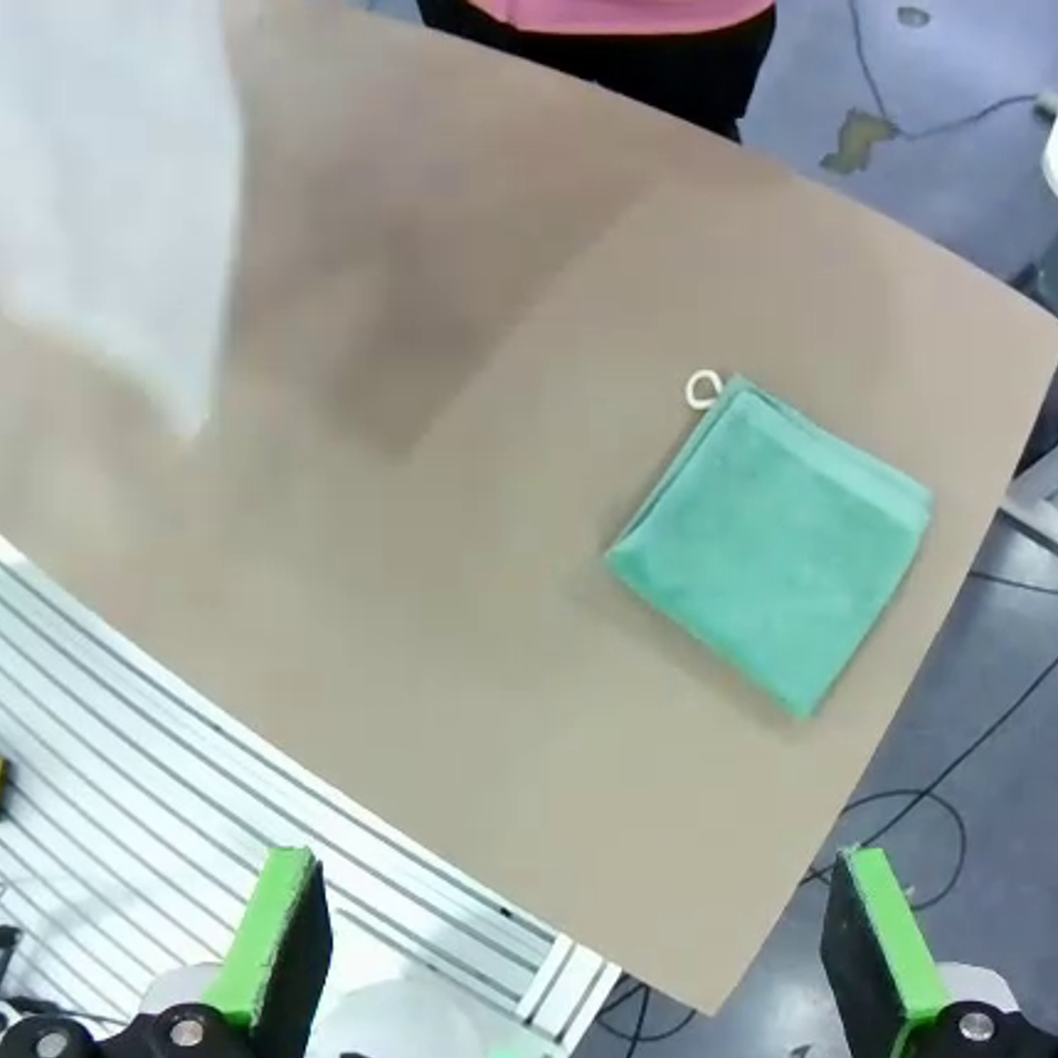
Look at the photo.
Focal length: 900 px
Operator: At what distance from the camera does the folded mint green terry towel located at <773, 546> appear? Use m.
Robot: The depth is 0.586 m.
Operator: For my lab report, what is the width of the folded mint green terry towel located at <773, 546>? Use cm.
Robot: Best guess: 17.4 cm.
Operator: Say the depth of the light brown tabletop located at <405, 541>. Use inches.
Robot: The light brown tabletop located at <405, 541> sits about 24.8 in away.
